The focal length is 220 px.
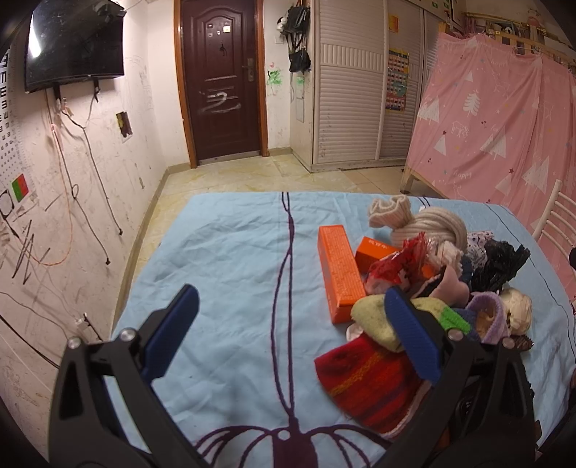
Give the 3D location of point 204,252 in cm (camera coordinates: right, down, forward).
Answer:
(-8.4, 1.9, 21.2)

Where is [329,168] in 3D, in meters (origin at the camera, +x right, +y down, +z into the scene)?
(0.408, -0.633, 2.092)

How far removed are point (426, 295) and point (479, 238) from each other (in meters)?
0.15

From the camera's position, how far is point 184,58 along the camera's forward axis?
1518 millimetres

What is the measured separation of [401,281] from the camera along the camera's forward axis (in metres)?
0.13

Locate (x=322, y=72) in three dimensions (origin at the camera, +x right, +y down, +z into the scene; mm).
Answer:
(278, -1327, 1471)

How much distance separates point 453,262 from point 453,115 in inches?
65.11

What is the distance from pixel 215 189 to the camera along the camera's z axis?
186.0cm

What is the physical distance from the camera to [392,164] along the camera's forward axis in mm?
2244

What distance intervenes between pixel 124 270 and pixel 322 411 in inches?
52.42

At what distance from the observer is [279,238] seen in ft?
0.75

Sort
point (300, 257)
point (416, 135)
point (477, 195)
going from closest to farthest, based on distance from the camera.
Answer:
1. point (300, 257)
2. point (477, 195)
3. point (416, 135)

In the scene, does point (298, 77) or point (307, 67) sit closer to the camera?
point (307, 67)

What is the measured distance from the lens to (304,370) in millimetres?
126

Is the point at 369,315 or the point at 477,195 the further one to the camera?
the point at 477,195

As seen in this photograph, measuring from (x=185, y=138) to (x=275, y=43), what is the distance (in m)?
1.38

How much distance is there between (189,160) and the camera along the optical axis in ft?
7.22

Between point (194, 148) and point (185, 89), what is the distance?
681 mm

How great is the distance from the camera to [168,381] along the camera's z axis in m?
0.11

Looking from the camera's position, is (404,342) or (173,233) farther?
(173,233)

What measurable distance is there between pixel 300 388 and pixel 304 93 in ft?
6.87

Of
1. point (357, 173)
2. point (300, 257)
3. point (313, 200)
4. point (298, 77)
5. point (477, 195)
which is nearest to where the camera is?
point (300, 257)

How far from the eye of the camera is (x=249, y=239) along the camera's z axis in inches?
8.96
